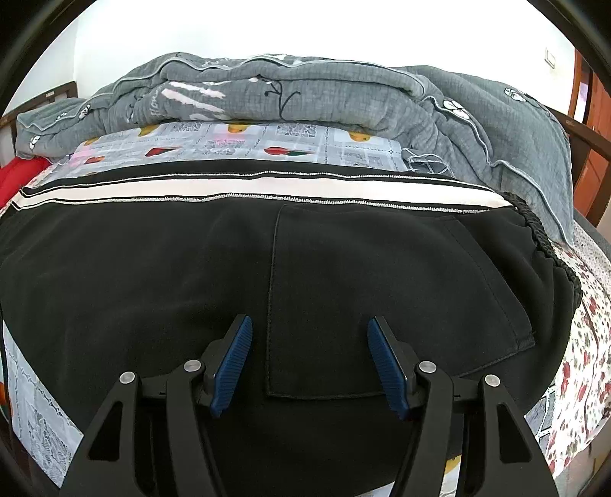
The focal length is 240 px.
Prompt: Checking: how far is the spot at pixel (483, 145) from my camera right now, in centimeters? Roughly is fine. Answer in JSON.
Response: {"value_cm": 33}

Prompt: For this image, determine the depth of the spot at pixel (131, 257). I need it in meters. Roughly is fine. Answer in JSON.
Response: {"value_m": 0.14}

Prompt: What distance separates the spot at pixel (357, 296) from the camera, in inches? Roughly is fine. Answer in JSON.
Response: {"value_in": 5}

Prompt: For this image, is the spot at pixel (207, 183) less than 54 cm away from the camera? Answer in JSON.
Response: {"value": true}

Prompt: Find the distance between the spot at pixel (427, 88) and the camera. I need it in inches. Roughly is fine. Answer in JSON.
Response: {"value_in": 14}

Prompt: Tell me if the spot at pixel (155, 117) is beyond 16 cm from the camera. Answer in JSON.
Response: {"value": true}

